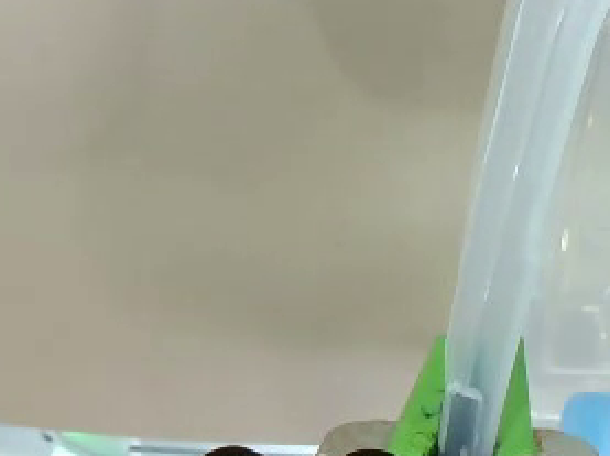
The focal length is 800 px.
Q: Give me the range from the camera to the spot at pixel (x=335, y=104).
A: About 12.0 in.
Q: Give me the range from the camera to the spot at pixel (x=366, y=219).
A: About 12.8 in.
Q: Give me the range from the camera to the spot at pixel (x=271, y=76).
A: About 11.7 in.
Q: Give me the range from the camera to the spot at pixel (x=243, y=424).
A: About 14.9 in.
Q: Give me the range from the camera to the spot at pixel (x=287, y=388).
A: About 14.5 in.
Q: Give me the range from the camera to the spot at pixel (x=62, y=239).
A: About 13.0 in.
